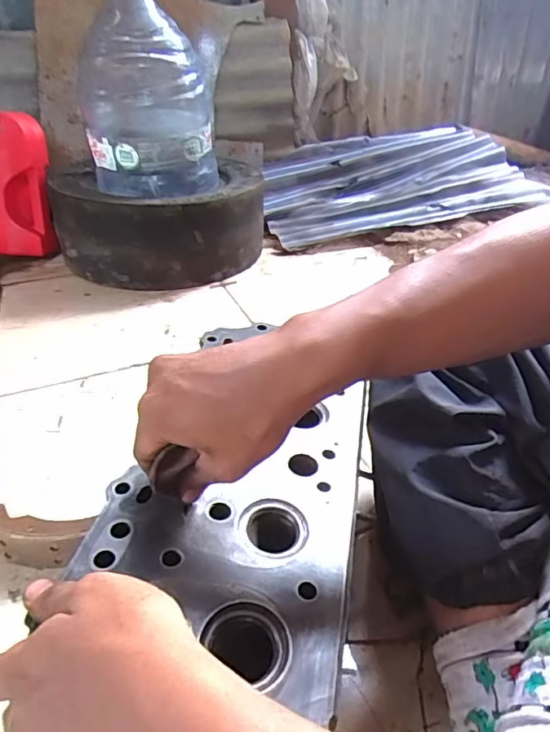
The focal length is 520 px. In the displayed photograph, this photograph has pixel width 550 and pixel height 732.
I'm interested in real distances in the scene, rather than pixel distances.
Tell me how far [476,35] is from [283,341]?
187.9cm

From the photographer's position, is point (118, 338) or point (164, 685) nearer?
point (164, 685)

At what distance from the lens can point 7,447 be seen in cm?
64.2

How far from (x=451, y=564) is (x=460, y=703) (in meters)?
0.088

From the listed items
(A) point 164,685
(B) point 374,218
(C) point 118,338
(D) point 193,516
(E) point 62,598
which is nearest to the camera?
(A) point 164,685

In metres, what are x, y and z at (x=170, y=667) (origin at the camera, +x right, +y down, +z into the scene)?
(-0.039, 0.115, 0.206)

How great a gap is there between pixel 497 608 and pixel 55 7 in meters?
1.367

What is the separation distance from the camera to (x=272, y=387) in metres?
0.308

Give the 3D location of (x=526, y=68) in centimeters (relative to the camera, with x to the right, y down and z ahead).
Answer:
(94.3, -111.8, 185.6)

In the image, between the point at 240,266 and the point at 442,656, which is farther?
the point at 240,266

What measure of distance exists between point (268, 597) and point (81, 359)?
576mm

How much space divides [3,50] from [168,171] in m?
0.461

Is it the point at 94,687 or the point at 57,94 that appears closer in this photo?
the point at 94,687

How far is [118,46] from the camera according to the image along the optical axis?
32.72 inches

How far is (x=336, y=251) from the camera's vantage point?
3.970ft

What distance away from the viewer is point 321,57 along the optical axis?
4.602ft

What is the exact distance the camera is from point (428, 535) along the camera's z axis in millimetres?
369

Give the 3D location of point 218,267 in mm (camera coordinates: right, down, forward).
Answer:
(-112, -199, 1044)

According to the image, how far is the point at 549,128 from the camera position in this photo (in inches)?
79.81

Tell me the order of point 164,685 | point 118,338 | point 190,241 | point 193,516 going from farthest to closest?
point 190,241 → point 118,338 → point 193,516 → point 164,685

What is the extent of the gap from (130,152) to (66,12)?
1.532 feet

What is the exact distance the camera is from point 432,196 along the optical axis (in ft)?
4.665

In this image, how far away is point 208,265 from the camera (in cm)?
102.7
